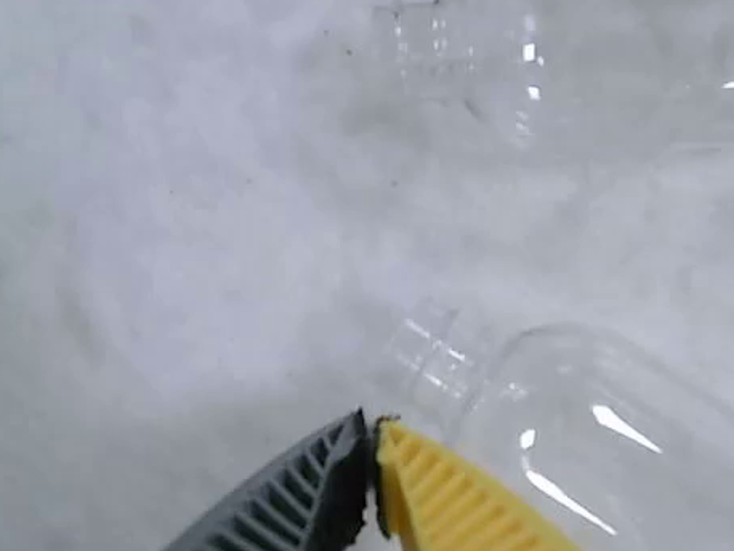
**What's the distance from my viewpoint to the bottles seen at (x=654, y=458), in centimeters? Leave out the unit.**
13.6

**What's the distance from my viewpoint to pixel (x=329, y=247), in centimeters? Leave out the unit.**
15.3

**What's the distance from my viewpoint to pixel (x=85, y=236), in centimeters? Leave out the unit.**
16.1

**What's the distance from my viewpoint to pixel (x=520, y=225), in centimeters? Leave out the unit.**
14.8

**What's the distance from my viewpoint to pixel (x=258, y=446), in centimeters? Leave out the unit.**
14.7

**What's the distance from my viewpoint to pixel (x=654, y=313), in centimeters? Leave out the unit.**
14.1

